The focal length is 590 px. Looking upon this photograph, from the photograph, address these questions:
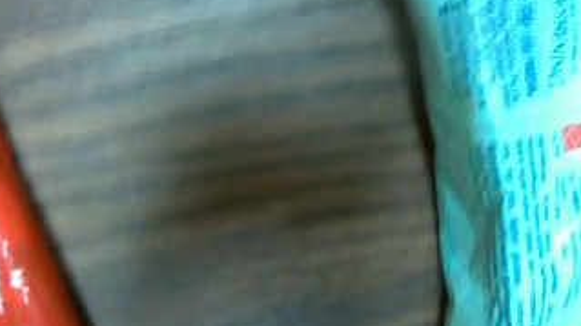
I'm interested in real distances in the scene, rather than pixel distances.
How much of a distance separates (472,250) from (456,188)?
0.014 meters

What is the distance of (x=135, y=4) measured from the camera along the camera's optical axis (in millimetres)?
130

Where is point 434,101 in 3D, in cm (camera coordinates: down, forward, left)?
(-1.2, 12.3, -2.9)

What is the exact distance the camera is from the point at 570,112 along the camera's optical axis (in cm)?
11.1

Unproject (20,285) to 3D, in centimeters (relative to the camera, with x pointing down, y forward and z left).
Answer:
(2.7, 12.6, 6.0)

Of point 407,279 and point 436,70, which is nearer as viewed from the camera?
point 436,70

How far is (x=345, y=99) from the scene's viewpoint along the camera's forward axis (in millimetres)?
135

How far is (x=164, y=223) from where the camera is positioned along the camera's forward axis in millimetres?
134

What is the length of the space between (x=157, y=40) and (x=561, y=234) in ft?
0.300

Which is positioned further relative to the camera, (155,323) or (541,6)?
(155,323)

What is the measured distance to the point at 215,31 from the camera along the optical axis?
5.18 inches

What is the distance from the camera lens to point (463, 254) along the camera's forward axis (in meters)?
0.129

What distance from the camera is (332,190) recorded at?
13.7 centimetres

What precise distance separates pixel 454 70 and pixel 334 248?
4.9 centimetres

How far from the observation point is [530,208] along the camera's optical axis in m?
0.114

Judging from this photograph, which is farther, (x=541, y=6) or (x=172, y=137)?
(x=172, y=137)

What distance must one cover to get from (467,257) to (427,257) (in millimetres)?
14

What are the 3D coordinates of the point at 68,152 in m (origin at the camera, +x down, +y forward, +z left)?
(-0.002, 0.131, 0.050)

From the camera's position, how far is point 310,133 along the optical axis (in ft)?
0.443

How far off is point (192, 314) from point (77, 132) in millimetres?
49

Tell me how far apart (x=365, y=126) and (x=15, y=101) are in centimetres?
7.8
